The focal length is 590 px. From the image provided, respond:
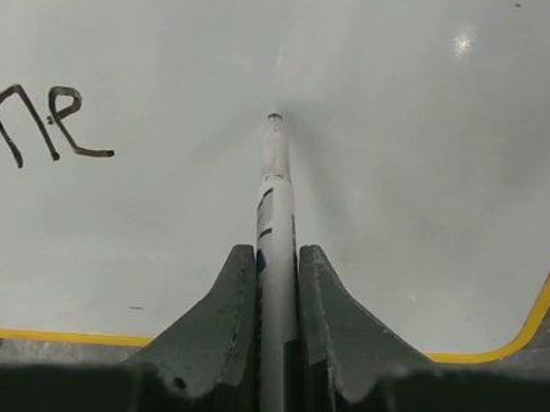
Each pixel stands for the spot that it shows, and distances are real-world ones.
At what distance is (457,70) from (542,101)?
30 mm

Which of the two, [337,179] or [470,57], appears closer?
[470,57]

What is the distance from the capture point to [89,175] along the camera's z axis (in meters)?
0.206

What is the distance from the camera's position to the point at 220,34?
16.9 centimetres

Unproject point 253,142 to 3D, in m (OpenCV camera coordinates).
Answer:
(-0.007, -0.021, 0.196)

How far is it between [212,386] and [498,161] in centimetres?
16.5

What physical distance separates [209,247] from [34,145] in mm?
73

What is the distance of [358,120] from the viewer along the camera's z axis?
0.628ft

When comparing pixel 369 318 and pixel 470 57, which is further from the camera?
pixel 470 57

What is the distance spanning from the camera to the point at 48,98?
0.186 m

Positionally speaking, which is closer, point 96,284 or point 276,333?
point 276,333

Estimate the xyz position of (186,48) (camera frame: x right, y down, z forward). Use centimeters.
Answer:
(-2.6, -4.6, 17.1)

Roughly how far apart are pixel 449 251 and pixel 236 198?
0.290ft

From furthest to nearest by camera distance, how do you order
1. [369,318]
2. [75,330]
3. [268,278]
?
[75,330] > [268,278] > [369,318]

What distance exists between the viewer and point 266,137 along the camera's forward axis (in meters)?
0.177

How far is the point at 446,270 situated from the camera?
0.240 m

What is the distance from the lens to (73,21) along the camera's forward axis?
0.165 m

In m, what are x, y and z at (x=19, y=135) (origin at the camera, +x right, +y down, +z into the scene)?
(-0.085, -0.024, 0.198)

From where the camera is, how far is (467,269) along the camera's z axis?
0.237 m

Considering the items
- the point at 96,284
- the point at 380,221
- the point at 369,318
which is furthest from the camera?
the point at 96,284

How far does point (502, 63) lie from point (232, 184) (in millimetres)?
97

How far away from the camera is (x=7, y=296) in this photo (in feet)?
0.848

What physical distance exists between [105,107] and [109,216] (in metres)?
0.049
